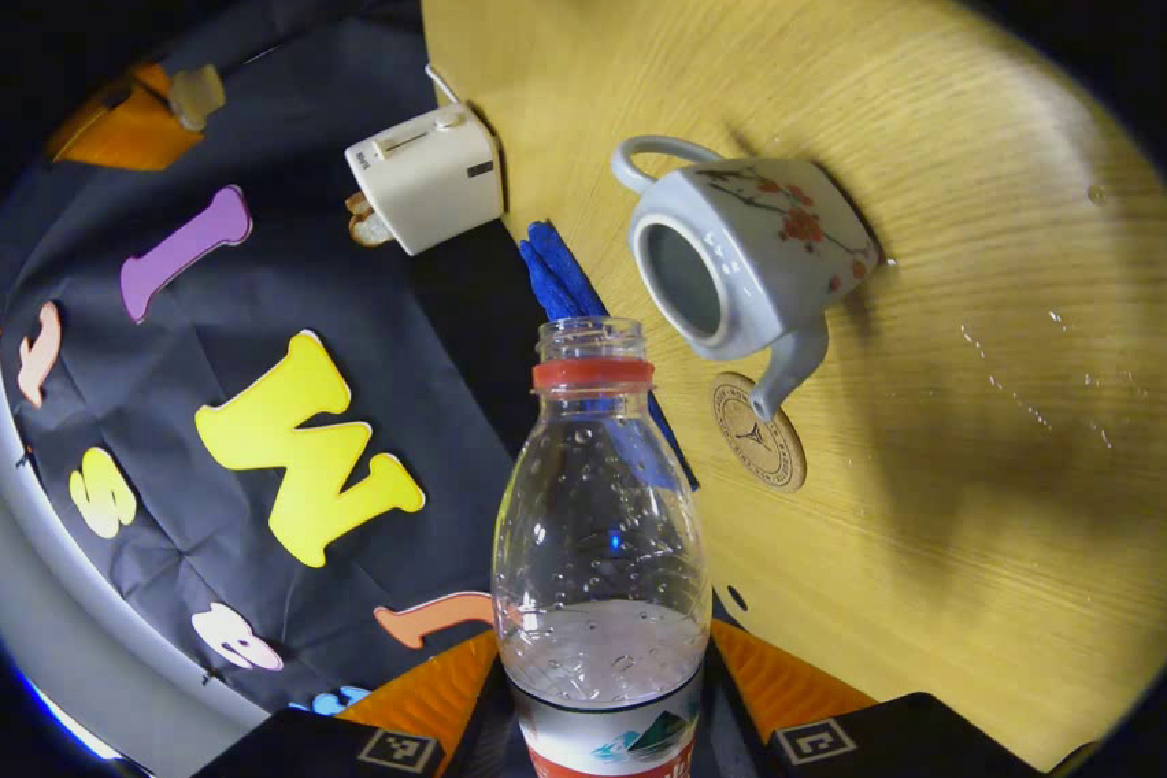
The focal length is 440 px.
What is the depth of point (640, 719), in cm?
8.9
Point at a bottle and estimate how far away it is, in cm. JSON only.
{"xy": [596, 569], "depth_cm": 9.2}
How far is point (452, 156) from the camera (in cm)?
33.1
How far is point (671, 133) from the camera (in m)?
0.169
